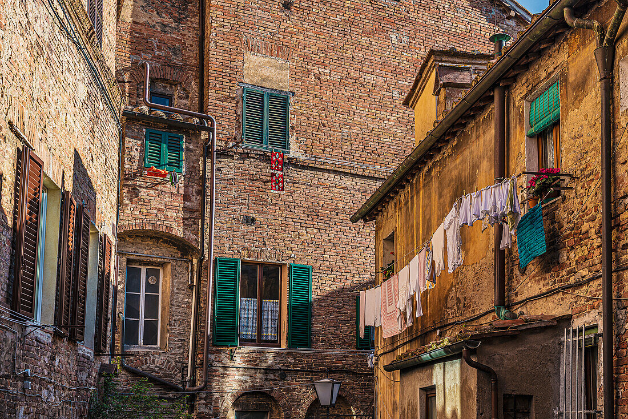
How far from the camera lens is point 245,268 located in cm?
1634

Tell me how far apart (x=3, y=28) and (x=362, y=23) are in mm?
11732

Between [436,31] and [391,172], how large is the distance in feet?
13.2

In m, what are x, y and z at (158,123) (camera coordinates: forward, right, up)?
(15.88, -3.19, 1.76)

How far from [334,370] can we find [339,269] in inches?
86.2

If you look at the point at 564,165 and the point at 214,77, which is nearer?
the point at 564,165

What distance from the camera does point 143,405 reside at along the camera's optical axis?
1325 centimetres

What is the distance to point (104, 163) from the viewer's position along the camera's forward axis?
44.6 ft

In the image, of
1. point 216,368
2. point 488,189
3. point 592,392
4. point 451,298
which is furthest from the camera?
point 216,368

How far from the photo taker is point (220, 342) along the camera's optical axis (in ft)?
50.9

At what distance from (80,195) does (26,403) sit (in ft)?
11.7

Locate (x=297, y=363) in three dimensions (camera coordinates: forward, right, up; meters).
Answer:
(16.08, -0.35, -3.20)

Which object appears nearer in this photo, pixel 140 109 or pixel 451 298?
pixel 451 298

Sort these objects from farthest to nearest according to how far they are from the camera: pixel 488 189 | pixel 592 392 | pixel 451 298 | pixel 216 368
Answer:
pixel 216 368
pixel 451 298
pixel 488 189
pixel 592 392

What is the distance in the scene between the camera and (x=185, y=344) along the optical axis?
15.6 meters

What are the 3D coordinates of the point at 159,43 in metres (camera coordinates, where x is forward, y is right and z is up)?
(16.77, -3.35, 3.61)

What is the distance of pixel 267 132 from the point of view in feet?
55.7

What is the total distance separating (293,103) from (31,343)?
9.94 m

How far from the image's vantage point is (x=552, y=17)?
806 cm

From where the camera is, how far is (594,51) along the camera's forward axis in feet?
25.0

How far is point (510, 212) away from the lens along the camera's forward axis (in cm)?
847

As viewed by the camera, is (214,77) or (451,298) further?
(214,77)

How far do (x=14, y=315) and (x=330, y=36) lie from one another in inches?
464
